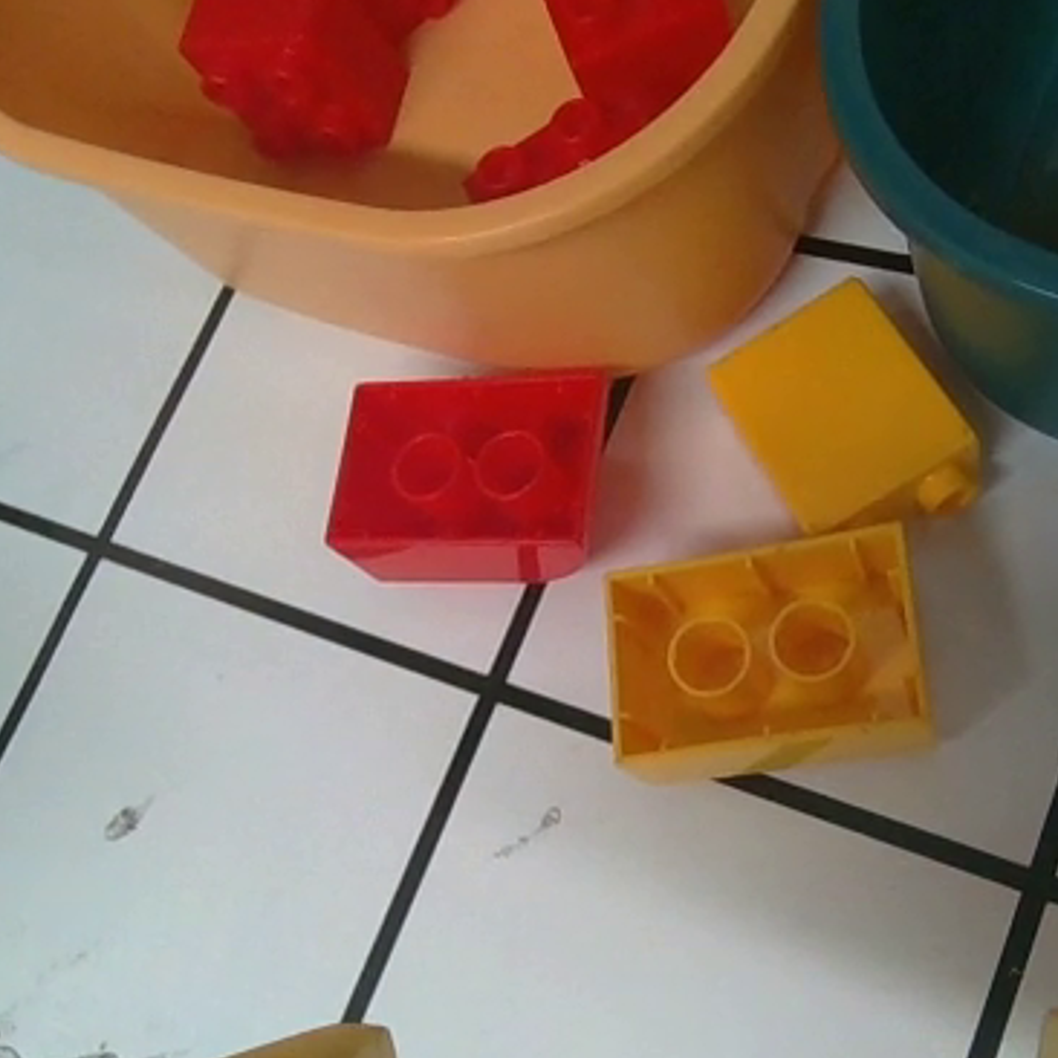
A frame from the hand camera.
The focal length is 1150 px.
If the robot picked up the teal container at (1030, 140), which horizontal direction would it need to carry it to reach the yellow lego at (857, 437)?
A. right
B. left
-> B
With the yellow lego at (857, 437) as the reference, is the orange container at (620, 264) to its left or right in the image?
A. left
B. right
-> A
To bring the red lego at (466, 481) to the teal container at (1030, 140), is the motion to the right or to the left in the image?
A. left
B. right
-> B
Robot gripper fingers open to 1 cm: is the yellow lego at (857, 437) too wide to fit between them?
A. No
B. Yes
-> B
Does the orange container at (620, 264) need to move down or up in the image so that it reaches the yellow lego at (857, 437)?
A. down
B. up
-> A
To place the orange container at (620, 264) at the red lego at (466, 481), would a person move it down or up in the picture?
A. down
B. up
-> A
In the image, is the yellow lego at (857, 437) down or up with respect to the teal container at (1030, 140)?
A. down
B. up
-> A
